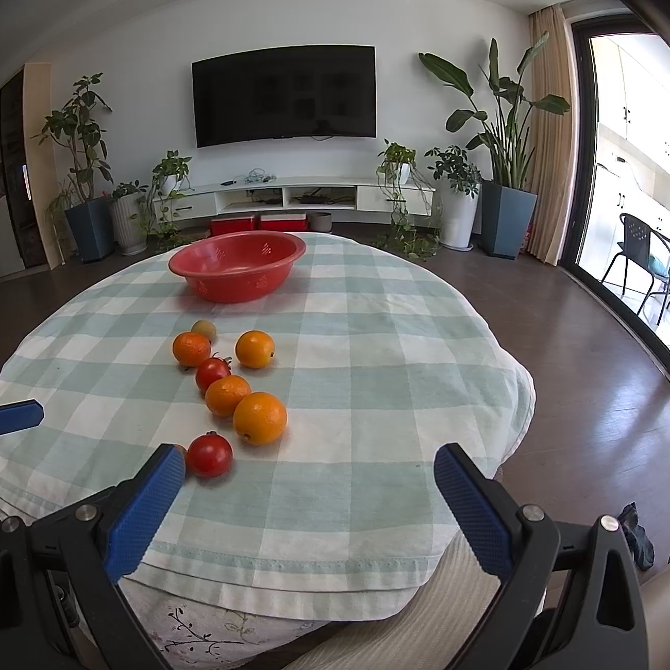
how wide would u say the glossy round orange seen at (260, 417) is roughly 3.8 cm
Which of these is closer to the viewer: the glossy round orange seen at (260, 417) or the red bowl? the glossy round orange
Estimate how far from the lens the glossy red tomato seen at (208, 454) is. roughly 19.7 cm
